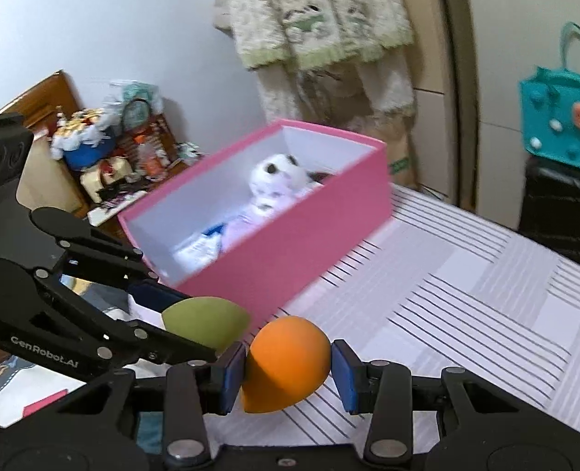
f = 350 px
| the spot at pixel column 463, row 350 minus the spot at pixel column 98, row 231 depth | 5.5 centimetres |
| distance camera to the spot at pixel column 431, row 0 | 83.7 centimetres |
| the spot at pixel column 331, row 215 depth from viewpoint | 35.3 centimetres |
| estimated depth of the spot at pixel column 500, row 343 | 25.7 centimetres |
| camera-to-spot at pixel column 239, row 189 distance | 50.2 centimetres |
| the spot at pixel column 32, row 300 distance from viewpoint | 12.1 centimetres |
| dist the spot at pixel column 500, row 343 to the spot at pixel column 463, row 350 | 3.7 centimetres |
